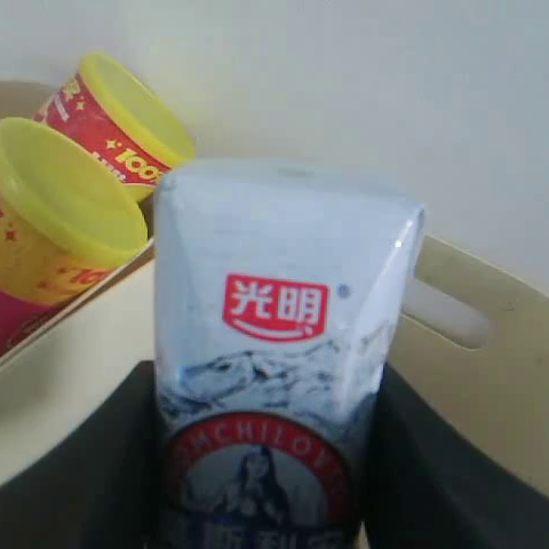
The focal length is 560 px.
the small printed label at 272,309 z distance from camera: 89mm
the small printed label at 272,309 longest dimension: 16mm
